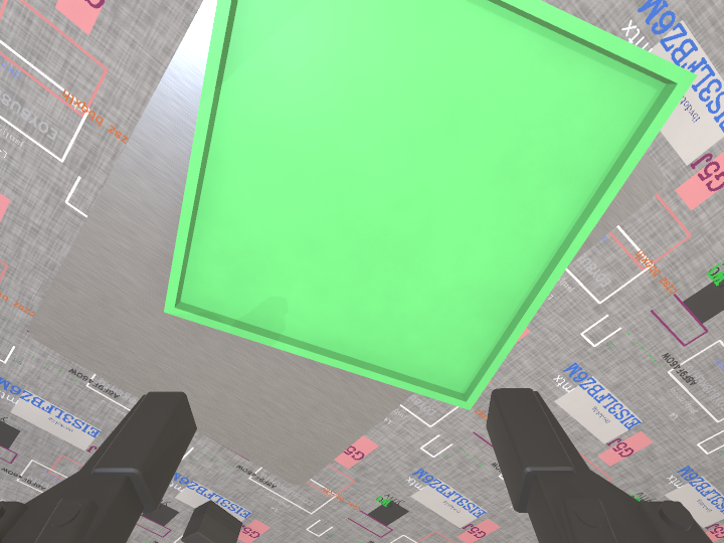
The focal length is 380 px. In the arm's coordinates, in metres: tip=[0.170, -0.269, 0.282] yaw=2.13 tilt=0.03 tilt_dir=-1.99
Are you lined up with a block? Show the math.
Block: at (211, 525)
Going straight down, the gripper lands at: (362, 211)
Error right in the picture ≈ -0.173 m
Error up in the picture ≈ -0.346 m
Picture right, in the arm's axes = (cos(yaw), sin(yaw)) = (cos(2.13), sin(2.13)) = (-0.531, 0.848)
Picture up, in the arm's axes = (-sin(yaw), cos(yaw)) = (-0.848, -0.531)
Move = error right × picture right + error up × picture up = -0.173 × (-0.531, 0.848) + (-0.346) × (-0.848, -0.531) = (0.385, 0.037) m
New position = tip + move = (0.170, -0.269) + (0.385, 0.037) = (0.555, -0.232) m
Distance to move = √(0.385² + 0.037²) = 0.387 m
Lined up (within 0.02 m)? 0.387 ≥ 0.02, so no
